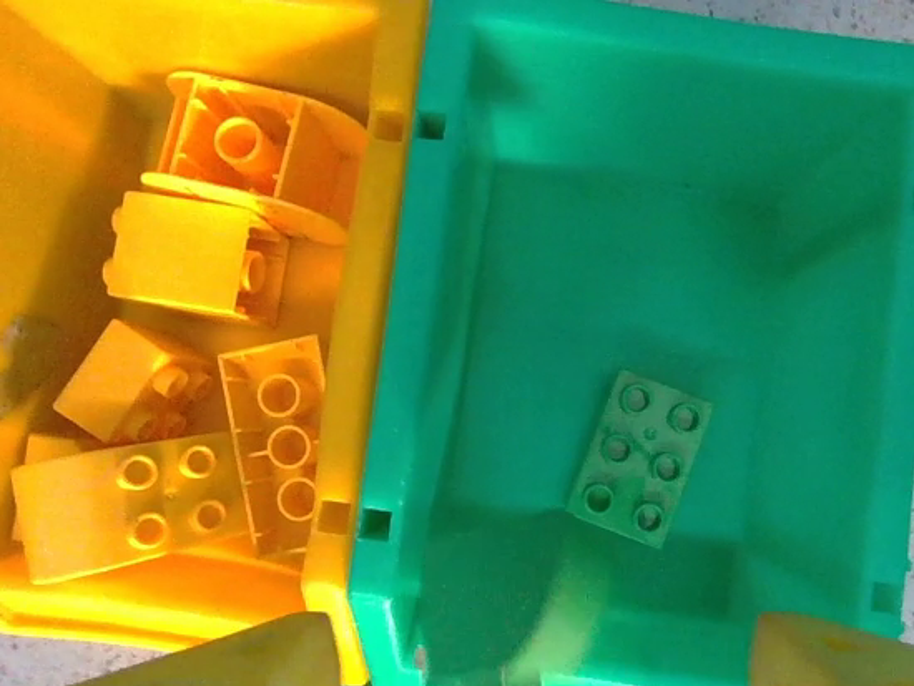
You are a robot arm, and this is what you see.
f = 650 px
(1) If the stray yellow lego located at [208, 258] marks the destination, how far should the yellow container located at [87, 65] travel left/right, up/down and forward/back as the camera sees it?
Solution: Right by 3.3 centimetres; down by 5.5 centimetres; forward by 0.4 centimetres
(2) Is the stray yellow lego located at [208, 258] too wide to fit between gripper fingers opened all the way to 2 centimetres? Reply YES or NO.
Solution: YES
